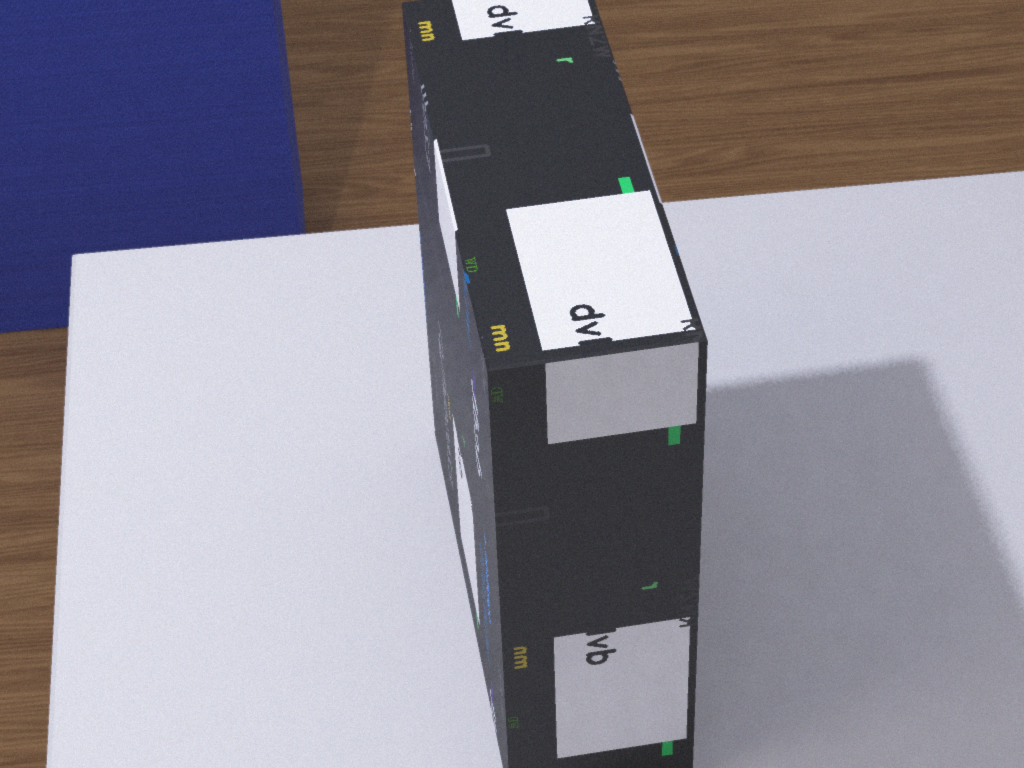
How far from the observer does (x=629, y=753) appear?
744 millimetres

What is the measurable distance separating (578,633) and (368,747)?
0.106 metres

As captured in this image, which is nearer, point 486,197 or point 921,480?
point 486,197

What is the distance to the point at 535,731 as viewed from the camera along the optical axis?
2.390 ft

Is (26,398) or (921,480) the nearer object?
(921,480)

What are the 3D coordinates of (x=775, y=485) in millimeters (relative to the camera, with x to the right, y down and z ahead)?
(93, 36, 848)

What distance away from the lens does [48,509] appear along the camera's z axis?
2060mm

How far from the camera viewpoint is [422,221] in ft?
2.563

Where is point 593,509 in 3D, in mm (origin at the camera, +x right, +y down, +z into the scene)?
(23, 35, 664)

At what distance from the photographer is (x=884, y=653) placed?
0.792 metres

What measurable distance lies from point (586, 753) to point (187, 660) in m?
0.145

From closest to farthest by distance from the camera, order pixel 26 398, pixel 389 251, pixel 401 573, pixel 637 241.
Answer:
pixel 637 241
pixel 401 573
pixel 389 251
pixel 26 398

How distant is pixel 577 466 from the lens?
0.651 meters

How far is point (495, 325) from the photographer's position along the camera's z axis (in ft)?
2.073

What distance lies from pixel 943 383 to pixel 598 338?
0.289 metres

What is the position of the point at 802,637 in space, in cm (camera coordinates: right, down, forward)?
(9.6, 8.4, 79.8)

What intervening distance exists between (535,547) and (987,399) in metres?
0.267

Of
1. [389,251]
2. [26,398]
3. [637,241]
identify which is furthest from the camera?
[26,398]

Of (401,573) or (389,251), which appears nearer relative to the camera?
(401,573)

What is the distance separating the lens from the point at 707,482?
0.850 m

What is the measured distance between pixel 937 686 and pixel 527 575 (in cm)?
17.5

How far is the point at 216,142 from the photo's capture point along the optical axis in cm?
208.9

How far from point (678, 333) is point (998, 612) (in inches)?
9.07
